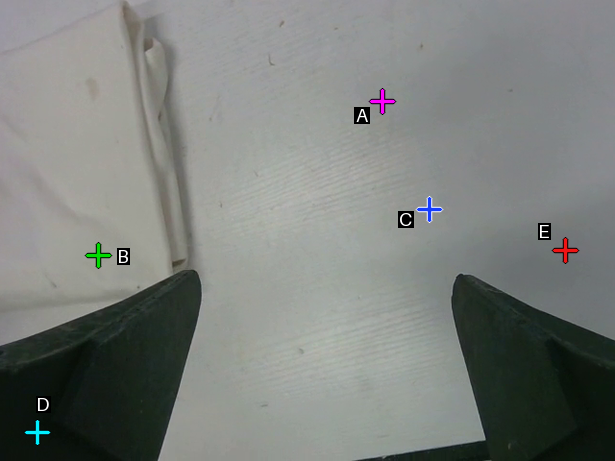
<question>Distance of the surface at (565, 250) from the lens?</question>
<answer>26.4 cm</answer>
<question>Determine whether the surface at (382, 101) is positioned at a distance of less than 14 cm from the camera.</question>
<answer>No</answer>
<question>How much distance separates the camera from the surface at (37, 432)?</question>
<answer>7.0 cm</answer>
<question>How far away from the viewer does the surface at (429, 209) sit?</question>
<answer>28.8 cm</answer>
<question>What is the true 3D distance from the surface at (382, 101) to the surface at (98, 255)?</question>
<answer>26.8 cm</answer>
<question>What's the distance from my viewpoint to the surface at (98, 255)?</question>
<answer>36.7 cm</answer>
